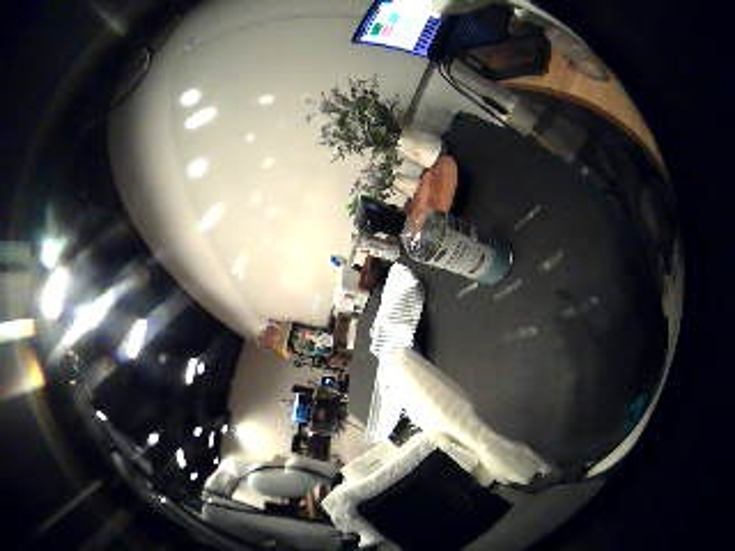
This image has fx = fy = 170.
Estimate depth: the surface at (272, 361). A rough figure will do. The distance between the camera and the surface at (272, 361) comes out to 485 cm.
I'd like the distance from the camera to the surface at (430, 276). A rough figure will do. By my estimate, the surface at (430, 276) is 43 cm from the camera.
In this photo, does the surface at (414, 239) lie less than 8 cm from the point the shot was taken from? no
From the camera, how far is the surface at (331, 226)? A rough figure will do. The camera is separated from the surface at (331, 226) by 106 cm.
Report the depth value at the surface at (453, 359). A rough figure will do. From where the picture was taken, the surface at (453, 359) is about 27 cm away.
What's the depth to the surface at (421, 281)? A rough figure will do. Measured from the camera, the surface at (421, 281) is 46 cm away.
